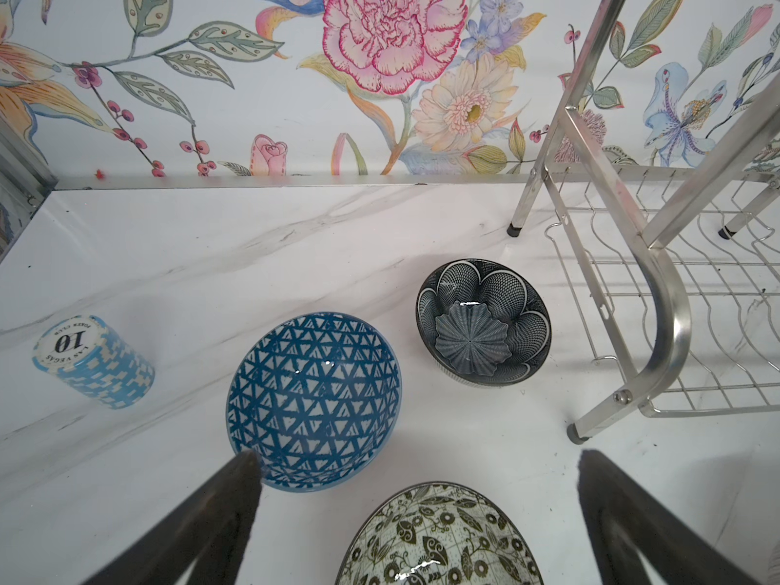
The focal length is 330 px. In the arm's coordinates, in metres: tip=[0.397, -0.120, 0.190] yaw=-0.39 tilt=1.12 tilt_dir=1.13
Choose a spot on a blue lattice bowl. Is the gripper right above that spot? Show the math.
Blue lattice bowl: pixel (314, 400)
Spot straight below the gripper: (397, 517)
Error right in the image ≈ -0.070 m
Error up in the image ≈ 0.078 m
Image right, in the arm's axes = (cos(yaw), sin(yaw)) = (cos(-0.39), sin(-0.39)) = (0.925, -0.380)
Image up, in the arm's axes = (-sin(yaw), cos(yaw)) = (0.380, 0.925)
Move = error right * image right + error up * image up = -0.070 * (0.925, -0.380) + 0.078 * (0.380, 0.925) = (-0.035, 0.099) m
New position = tip + move = (0.397, -0.120) + (-0.035, 0.099) = (0.362, -0.021) m
Distance to move = sqrt((-0.035)^2 + 0.099^2) = 0.105 m
Lined up (within 0.02 m)? 0.105 >= 0.02, so no
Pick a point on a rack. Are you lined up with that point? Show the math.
Rack: pixel (671, 313)
Spot straight below the gripper: (397, 517)
Error right in the image ≈ 0.147 m
Error up in the image ≈ 0.081 m
Image right, in the arm's axes = (cos(yaw), sin(yaw)) = (cos(-0.39), sin(-0.39)) = (0.925, -0.380)
Image up, in the arm's axes = (-sin(yaw), cos(yaw)) = (0.380, 0.925)
Move = error right * image right + error up * image up = 0.147 * (0.925, -0.380) + 0.081 * (0.380, 0.925) = (0.167, 0.019) m
New position = tip + move = (0.397, -0.120) + (0.167, 0.019) = (0.564, -0.101) m
Distance to move = sqrt(0.167^2 + 0.019^2) = 0.168 m
Lined up (within 0.02 m)? 0.168 >= 0.02, so no
